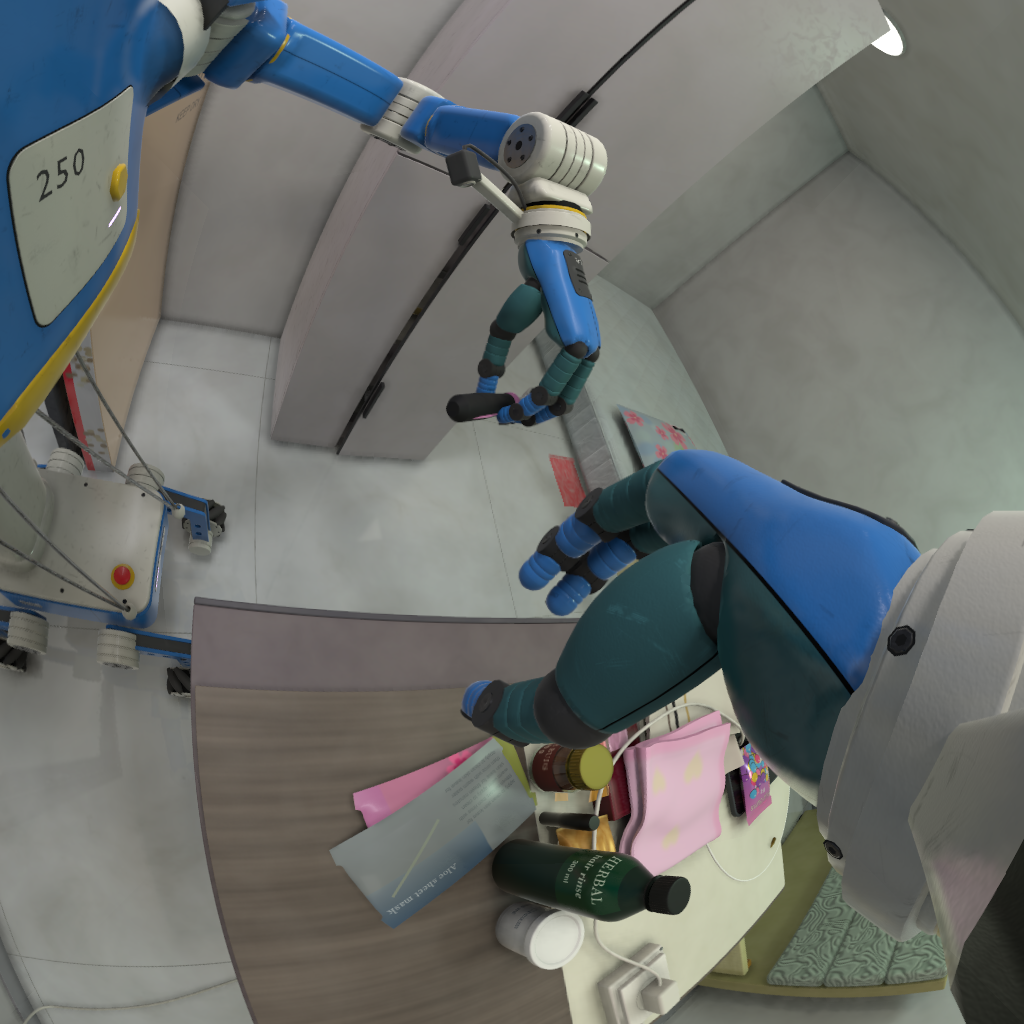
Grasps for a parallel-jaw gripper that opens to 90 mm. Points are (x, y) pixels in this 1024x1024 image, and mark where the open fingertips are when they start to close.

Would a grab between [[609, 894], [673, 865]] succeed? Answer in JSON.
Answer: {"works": true}

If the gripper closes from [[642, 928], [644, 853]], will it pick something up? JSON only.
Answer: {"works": true}

